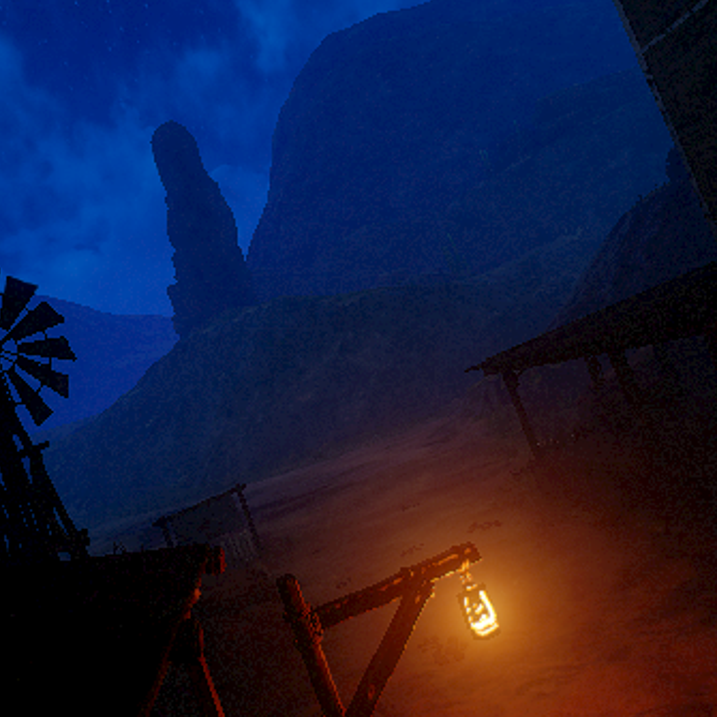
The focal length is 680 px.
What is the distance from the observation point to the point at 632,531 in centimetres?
1405

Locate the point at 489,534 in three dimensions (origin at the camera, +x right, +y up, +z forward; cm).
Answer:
(293, -411, 1681)

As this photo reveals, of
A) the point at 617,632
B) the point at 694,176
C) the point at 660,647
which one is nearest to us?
the point at 660,647

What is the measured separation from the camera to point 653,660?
9.40 metres

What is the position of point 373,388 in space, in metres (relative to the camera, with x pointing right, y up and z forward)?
(0.75, -2.07, 48.36)

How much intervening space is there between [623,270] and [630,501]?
2241 centimetres

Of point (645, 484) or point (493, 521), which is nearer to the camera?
point (645, 484)

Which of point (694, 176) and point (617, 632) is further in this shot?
point (694, 176)

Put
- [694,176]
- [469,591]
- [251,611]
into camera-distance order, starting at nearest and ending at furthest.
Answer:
[469,591], [251,611], [694,176]

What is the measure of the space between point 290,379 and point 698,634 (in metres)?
43.6

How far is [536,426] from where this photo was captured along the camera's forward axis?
26.7 m

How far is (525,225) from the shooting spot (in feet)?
247

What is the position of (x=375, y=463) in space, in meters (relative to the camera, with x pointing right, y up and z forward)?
(0.63, -5.09, 33.93)

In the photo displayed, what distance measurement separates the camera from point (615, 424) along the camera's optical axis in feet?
59.1

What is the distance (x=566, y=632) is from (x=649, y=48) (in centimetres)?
1207

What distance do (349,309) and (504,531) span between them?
37966 millimetres

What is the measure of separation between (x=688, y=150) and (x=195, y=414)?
5282cm

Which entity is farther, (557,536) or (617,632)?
(557,536)

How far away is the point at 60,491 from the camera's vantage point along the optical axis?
66.1 metres

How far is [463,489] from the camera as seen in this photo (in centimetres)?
2221

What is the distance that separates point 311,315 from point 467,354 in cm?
1446

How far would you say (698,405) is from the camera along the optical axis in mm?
18349

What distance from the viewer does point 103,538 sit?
4202 cm
